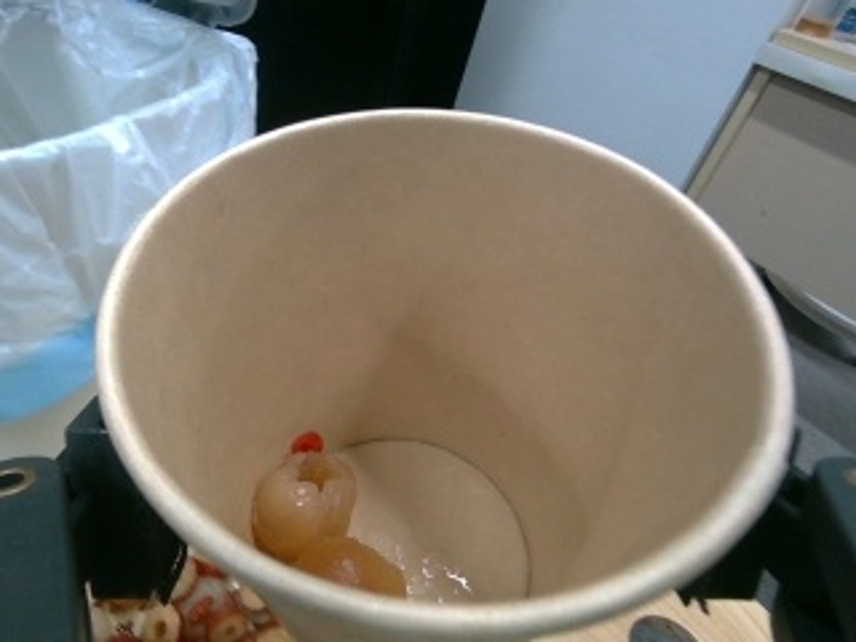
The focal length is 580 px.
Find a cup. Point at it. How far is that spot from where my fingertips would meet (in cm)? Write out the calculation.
Where the fingertips would meet: at (397, 365), depth ≈ 11.2 cm
Cup: at (421, 284), depth ≈ 13.5 cm
Forward = object depth − fingertip depth = 13.5 − 11.2 = 2.3 cm
Right of the fingertips ≈ 0.7 cm
Down from the fingertips ≈ -1.7 cm
Distance = √(forward² + right² + down²) = √(2.3² + 0.7² + (-1.7)²) = 2.9 cm
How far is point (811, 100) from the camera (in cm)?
109.9
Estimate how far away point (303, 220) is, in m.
0.110
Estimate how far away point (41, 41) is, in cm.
34.8
